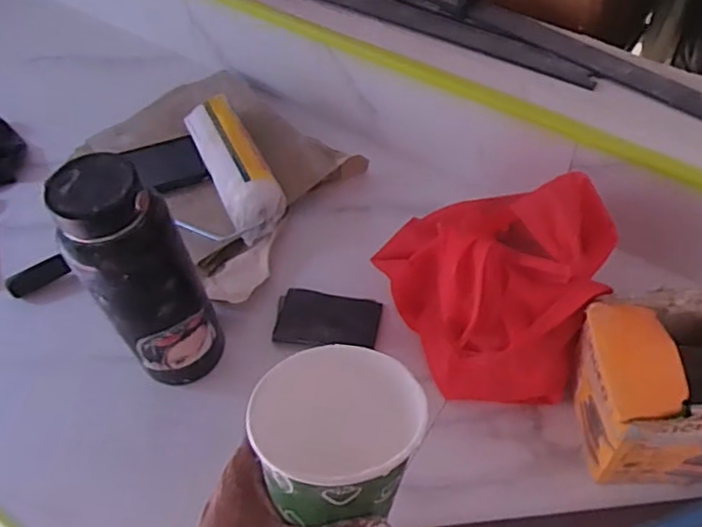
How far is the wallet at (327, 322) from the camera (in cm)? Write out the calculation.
Edges: (276, 315), (379, 330)
Actual size ~ 11.6 cm
Size in the image = sqrt((379 - 276)**2 + (330 - 315)**2) = 104 px
Focal length ~ 630 px
Distance from the camera = focal length * actual size / size in the image = 630 * 11.6 / 104 = 70.3 cm
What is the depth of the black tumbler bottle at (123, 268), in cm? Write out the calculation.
Edges: (80, 156), (186, 383)
Actual size ~ 22.8 cm
Size in the image = sqrt((186 - 80)**2 + (383 - 156)**2) = 251 px
Distance from the camera = focal length * actual size / size in the image = 630 * 22.8 / 251 = 57.2 cm
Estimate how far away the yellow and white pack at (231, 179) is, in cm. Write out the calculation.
Edges: (206, 100), (269, 233)
Actual size ~ 18.6 cm
Size in the image = sqrt((269 - 206)**2 + (233 - 100)**2) = 147 px
Distance from the camera = focal length * actual size / size in the image = 630 * 18.6 / 147 = 79.7 cm
